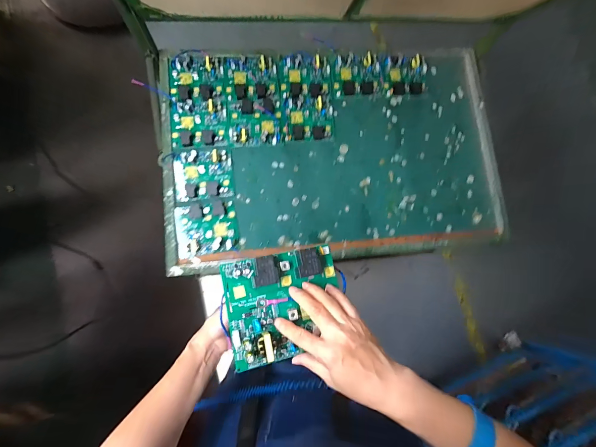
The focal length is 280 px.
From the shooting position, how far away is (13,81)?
1097 mm

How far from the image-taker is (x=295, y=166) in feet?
2.259

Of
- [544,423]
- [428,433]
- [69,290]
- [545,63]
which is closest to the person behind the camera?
[428,433]

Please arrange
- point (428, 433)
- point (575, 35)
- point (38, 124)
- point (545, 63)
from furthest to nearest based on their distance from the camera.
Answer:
point (545, 63) → point (575, 35) → point (38, 124) → point (428, 433)

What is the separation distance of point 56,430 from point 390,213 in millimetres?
1031

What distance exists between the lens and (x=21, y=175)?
102.8cm

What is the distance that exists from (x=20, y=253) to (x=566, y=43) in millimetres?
2709

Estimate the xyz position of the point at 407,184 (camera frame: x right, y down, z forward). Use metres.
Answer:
(0.281, -0.099, 0.724)

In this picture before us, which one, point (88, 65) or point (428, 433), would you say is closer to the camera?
point (428, 433)

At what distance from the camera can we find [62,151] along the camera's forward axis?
1.198 metres

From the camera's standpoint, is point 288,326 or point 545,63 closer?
point 288,326

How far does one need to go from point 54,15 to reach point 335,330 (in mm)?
1573

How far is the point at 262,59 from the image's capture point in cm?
69.8

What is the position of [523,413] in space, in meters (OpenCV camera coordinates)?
(0.639, 0.539, 0.798)

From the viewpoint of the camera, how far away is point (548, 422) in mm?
753

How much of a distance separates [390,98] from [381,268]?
25.84 inches

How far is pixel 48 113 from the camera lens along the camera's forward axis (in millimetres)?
1177

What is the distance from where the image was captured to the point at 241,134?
0.665 metres

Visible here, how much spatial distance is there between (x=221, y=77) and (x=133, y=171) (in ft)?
2.871

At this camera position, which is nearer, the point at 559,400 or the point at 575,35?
the point at 559,400

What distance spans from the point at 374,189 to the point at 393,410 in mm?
525

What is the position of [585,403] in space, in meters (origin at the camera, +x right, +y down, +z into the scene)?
(0.757, 0.474, 0.741)

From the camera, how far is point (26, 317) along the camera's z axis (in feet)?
2.927
